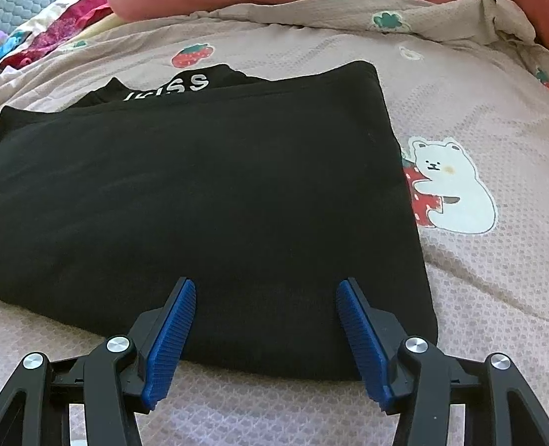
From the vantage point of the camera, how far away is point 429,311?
11.3 cm

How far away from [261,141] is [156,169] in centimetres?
6.7

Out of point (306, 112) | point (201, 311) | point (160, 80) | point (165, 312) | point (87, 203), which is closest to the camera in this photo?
point (165, 312)

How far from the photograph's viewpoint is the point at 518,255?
135 millimetres

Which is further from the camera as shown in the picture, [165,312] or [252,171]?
[252,171]

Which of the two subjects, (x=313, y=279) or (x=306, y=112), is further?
(x=306, y=112)

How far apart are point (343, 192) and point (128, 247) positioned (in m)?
0.112

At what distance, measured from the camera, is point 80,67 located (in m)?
0.369

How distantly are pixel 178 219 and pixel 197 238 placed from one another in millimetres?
16

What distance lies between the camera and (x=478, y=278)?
13.0 centimetres

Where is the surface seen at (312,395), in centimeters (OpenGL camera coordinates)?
(1.6, -6.9, -10.8)

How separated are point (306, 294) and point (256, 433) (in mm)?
62

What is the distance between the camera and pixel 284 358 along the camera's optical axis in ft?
0.366

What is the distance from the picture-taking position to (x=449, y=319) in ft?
0.392

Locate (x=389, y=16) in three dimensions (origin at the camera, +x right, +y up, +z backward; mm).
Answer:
(152, 264, -309)

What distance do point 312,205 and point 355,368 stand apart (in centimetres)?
7.8

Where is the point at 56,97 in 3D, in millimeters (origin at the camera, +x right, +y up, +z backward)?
(-315, 178, -331)

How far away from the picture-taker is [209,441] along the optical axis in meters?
0.096

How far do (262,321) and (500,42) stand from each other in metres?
0.495

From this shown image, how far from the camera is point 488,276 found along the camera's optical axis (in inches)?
5.13

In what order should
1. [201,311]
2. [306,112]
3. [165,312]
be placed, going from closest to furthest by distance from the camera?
[165,312] → [201,311] → [306,112]

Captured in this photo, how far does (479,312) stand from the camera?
0.390ft

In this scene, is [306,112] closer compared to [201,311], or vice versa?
[201,311]
